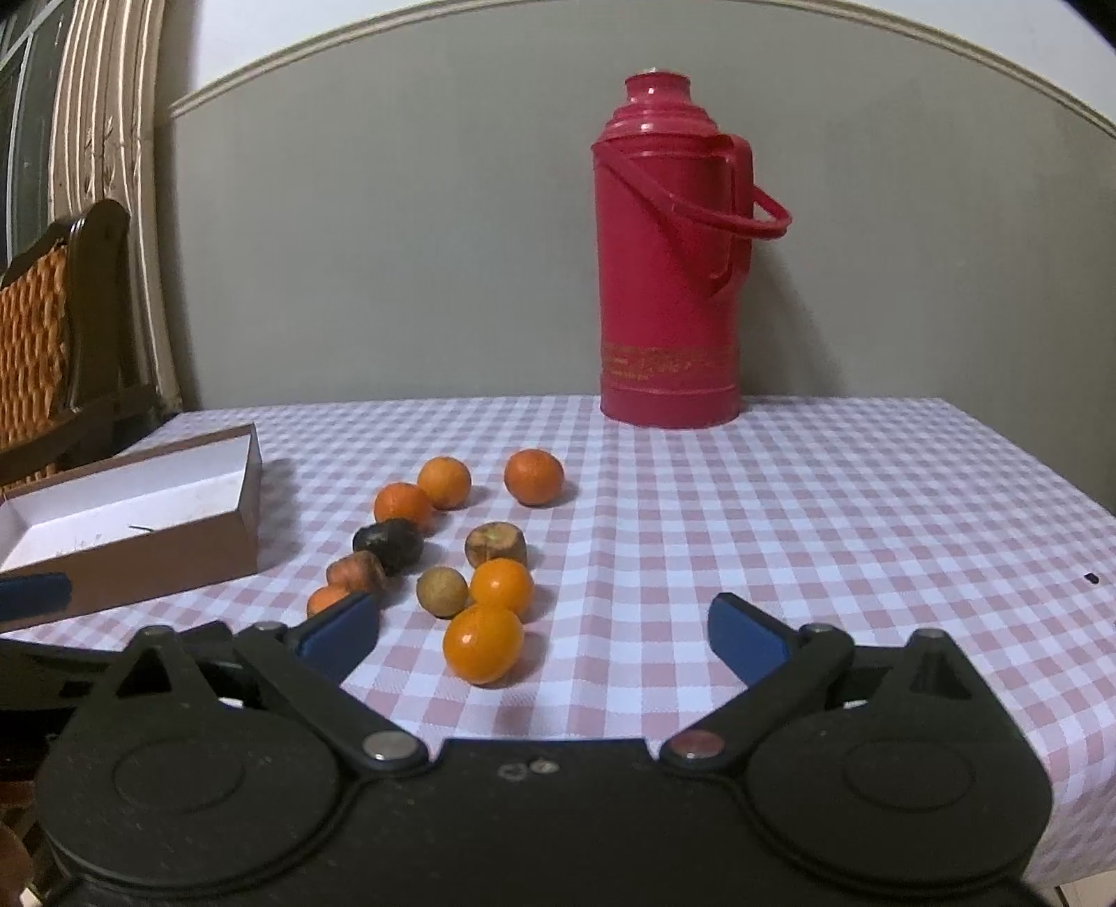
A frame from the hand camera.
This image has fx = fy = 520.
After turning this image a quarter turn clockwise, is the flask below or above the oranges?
Below
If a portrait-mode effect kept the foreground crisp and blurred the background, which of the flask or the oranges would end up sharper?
The oranges
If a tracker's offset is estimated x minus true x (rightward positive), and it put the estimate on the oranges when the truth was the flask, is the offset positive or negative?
Negative
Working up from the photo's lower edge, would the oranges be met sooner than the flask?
Yes
